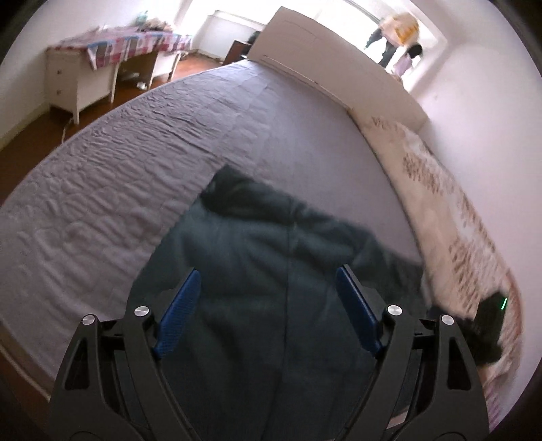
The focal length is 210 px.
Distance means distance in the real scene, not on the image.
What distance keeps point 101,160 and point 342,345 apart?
0.477m

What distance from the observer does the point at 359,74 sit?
132.6 centimetres

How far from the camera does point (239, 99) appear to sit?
61.2 centimetres

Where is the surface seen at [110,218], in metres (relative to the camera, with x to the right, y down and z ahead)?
(-0.202, 0.000, 0.208)

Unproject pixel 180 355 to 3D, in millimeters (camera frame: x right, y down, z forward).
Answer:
(-90, 140, 163)

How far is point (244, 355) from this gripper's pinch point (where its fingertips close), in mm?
136

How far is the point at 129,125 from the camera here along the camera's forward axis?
0.317m

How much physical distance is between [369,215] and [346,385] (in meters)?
0.459

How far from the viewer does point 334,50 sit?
1224 mm

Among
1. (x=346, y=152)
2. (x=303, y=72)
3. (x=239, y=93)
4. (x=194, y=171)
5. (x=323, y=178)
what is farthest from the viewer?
(x=303, y=72)

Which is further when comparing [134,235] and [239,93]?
[239,93]

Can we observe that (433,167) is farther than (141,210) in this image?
Yes

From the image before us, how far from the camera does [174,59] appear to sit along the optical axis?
1346 millimetres

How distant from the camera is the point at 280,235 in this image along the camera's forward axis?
0.328 metres

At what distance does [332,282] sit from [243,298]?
0.521 feet

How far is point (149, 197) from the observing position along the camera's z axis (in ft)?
0.834

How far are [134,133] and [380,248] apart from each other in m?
0.612

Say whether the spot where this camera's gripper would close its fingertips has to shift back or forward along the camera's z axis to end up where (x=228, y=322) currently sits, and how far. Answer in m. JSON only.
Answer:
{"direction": "forward", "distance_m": 0.079}

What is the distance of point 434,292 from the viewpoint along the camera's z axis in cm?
49.4

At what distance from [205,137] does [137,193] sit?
0.204 metres

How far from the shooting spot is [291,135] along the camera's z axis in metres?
0.608

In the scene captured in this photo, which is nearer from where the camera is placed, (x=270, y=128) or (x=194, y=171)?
(x=194, y=171)

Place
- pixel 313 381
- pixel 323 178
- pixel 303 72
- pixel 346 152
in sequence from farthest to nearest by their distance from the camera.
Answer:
pixel 303 72
pixel 346 152
pixel 323 178
pixel 313 381

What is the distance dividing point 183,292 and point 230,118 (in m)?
0.512

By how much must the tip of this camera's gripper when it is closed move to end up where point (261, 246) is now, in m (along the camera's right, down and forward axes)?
(-0.010, 0.005, 0.166)

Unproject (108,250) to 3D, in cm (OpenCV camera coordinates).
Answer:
(-18.7, 3.7, 18.6)

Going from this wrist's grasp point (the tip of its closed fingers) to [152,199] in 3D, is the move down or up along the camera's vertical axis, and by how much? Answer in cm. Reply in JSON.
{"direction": "up", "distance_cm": 6.1}
